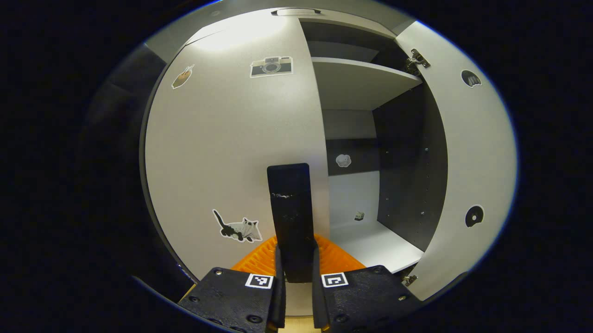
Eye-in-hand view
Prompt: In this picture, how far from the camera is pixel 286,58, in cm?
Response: 12.3 cm.

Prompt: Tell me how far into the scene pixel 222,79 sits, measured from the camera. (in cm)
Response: About 12.3 cm from the camera.

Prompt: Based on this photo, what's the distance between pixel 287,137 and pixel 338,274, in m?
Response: Straight line: 0.124 m.

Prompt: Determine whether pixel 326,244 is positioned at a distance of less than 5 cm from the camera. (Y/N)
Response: N

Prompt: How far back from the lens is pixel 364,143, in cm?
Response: It's roughly 40.5 cm from the lens.

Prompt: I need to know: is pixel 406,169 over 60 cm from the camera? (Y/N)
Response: N

